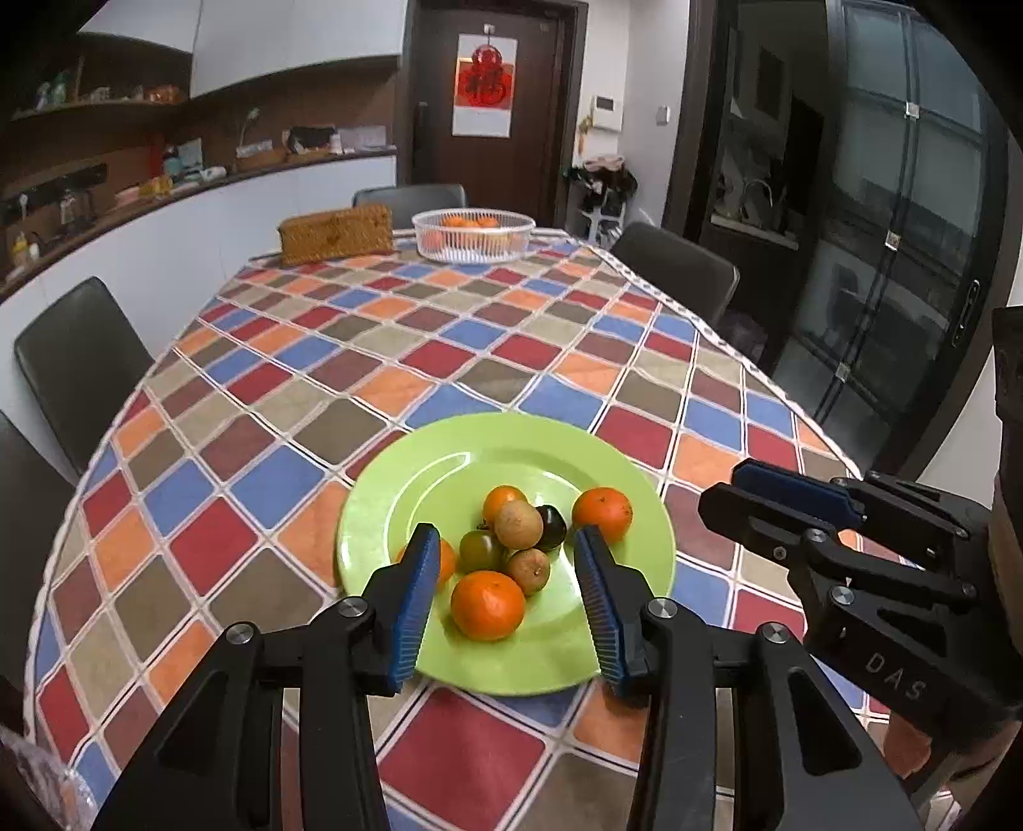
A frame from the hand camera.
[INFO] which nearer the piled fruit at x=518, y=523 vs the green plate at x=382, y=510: the piled fruit
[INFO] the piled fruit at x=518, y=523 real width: 2.8 cm
